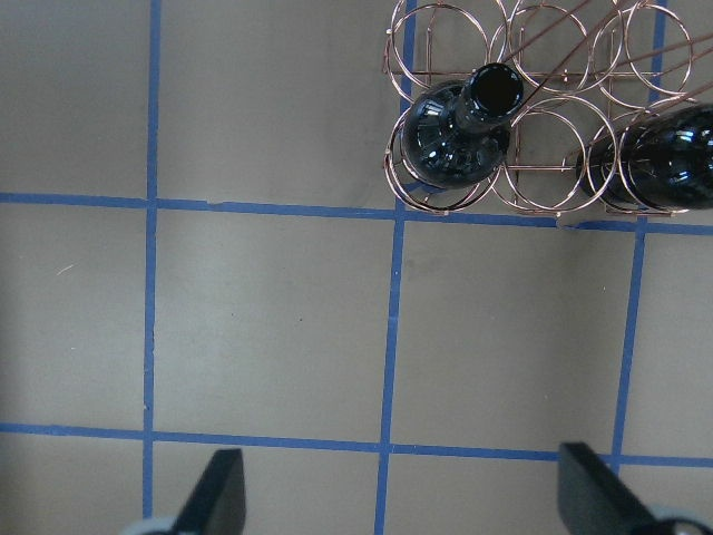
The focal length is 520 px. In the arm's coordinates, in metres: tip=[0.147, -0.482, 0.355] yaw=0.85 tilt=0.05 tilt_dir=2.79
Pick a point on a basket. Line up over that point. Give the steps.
Basket: pixel (535, 206)
Where the gripper would land: (378, 308)
Error right in the image ≈ 0.139 m
Error up in the image ≈ 0.097 m
Image right, in the arm's axes = (cos(yaw), sin(yaw)) = (cos(0.85), sin(0.85)) = (0.660, 0.751)
Image up, in the arm's axes = (-sin(yaw), cos(yaw)) = (-0.751, 0.660)
Move = error right * image right + error up * image up = 0.139 * (0.660, 0.751) + 0.097 * (-0.751, 0.660) = (0.019, 0.168) m
Goal = tip + move = (0.147, -0.482) + (0.019, 0.168) = (0.166, -0.314) m
Distance to move = sqrt(0.019^2 + 0.168^2) = 0.169 m
Lined up before the move (within 0.02 m)? 0.169 >= 0.02, so no
